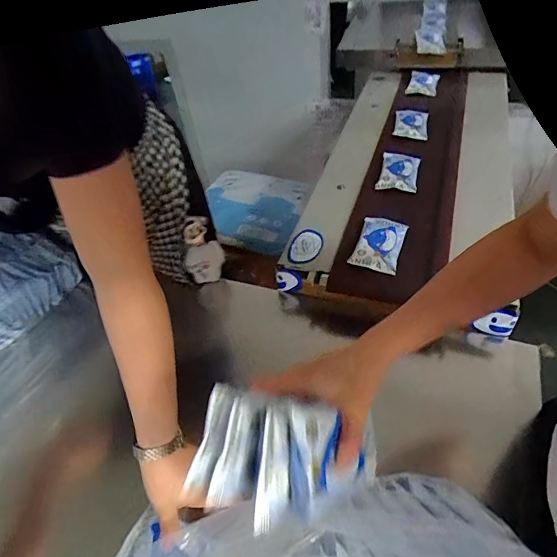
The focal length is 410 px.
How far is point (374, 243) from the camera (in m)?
0.764
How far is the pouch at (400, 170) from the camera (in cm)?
93.0
